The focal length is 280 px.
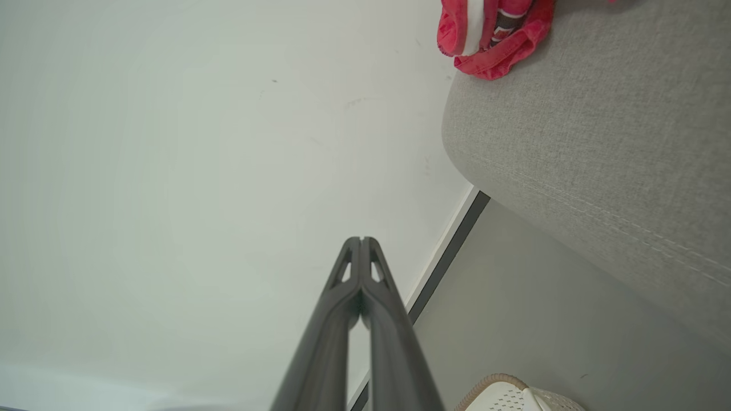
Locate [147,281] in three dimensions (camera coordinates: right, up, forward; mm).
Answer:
(-586, -142, 722)

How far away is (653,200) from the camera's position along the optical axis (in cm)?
14.0

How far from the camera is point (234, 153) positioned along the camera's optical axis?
0.615 metres

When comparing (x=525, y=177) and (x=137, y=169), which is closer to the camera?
(x=525, y=177)

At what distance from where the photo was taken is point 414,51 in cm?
57.4

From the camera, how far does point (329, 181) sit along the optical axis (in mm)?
675

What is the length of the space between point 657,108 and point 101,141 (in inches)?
33.17

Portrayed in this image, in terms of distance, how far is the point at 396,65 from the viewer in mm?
583

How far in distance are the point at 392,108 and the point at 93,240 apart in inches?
31.15

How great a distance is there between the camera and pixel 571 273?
0.500m

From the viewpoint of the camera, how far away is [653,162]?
5.45 inches

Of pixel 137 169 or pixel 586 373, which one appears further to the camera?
pixel 137 169

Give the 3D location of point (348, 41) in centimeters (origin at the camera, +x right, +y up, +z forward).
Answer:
(-3.5, 38.0, 55.1)

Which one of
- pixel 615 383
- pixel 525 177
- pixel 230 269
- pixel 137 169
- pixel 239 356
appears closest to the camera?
pixel 525 177

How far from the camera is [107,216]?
62.9cm

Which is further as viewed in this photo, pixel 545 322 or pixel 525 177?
pixel 545 322

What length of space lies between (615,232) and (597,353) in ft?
1.270

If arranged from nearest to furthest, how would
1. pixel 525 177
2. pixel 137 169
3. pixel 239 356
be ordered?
1. pixel 525 177
2. pixel 137 169
3. pixel 239 356

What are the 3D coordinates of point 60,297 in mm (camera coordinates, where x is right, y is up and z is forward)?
(-828, -185, 696)

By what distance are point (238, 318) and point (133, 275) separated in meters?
0.294

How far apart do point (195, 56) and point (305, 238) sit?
0.457m

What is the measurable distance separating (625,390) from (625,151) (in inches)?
16.64

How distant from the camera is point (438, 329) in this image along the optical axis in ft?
2.670
